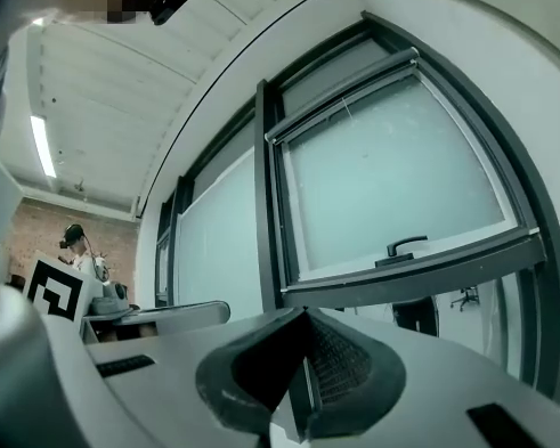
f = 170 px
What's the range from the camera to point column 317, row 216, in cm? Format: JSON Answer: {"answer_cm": 69.4}
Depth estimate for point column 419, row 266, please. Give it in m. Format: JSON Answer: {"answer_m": 0.353}
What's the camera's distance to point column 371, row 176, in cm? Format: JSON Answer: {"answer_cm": 55.9}
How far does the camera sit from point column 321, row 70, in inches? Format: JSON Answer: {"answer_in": 37.5}
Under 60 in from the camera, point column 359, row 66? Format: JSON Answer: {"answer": true}
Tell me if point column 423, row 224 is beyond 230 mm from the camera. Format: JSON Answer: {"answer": true}
